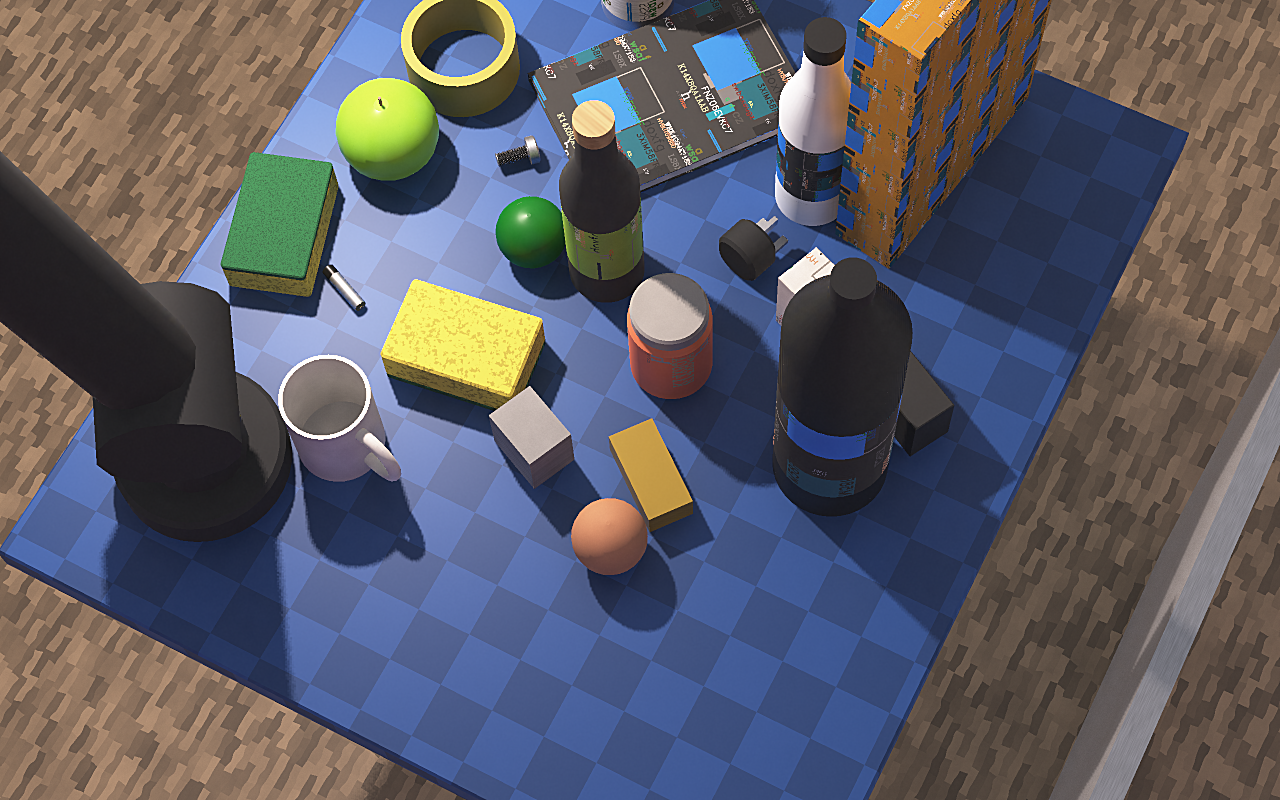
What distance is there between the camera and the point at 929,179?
173.3 centimetres

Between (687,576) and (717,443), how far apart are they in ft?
0.36

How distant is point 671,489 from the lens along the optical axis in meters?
1.70

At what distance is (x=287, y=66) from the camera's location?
2.88 m

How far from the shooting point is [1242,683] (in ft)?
8.26

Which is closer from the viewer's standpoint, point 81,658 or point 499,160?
point 499,160

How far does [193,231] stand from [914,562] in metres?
1.36

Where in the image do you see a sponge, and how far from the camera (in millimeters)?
[280, 224], 1788 millimeters

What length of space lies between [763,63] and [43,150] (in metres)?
1.29

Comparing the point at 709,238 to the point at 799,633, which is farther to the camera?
the point at 709,238

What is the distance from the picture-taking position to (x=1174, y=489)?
2614 mm

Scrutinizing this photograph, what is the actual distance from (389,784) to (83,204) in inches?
33.06

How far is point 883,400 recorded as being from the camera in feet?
5.04

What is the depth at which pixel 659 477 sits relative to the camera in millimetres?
1703

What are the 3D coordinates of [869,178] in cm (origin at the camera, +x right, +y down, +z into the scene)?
(17.1, -16.6, 169.7)

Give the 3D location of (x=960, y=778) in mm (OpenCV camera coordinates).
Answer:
(351, 414, 2485)

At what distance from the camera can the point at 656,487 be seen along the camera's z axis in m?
1.70

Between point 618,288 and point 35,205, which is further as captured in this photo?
point 618,288

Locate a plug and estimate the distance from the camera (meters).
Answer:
[750,247], 1.759 meters
